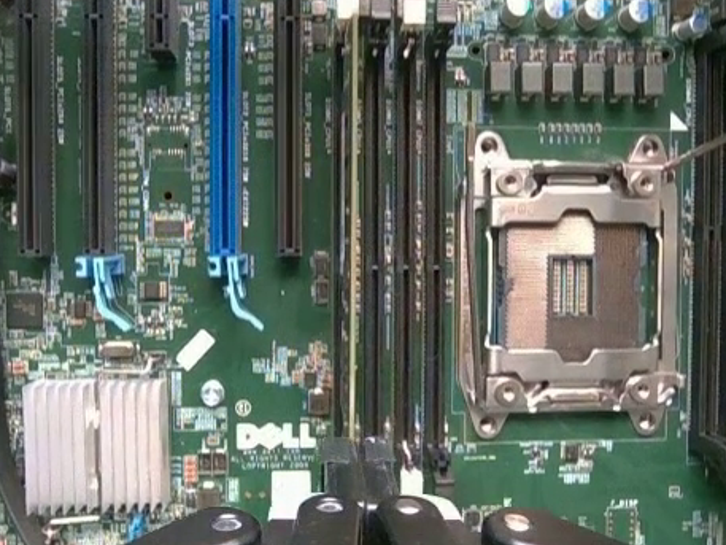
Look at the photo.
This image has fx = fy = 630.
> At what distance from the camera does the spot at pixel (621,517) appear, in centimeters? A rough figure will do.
23 centimeters
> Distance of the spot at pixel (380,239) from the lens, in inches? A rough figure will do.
8 inches
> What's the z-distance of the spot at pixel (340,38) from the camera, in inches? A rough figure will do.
8 inches
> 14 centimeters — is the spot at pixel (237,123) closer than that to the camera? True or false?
false
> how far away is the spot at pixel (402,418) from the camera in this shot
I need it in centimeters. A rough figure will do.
21 centimeters
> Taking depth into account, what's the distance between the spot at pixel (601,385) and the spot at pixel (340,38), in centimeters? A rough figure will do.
15 centimeters
